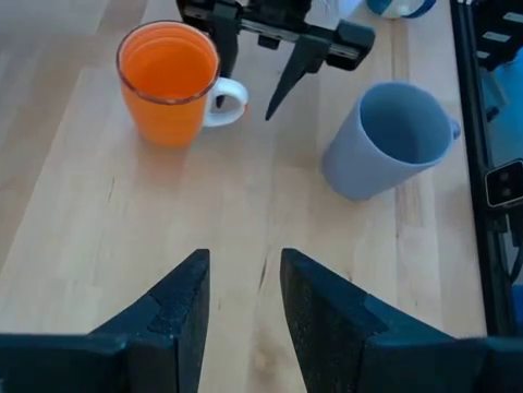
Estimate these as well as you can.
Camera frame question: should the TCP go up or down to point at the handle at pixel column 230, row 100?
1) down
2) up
2
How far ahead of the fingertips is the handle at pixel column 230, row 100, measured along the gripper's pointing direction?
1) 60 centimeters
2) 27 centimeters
2
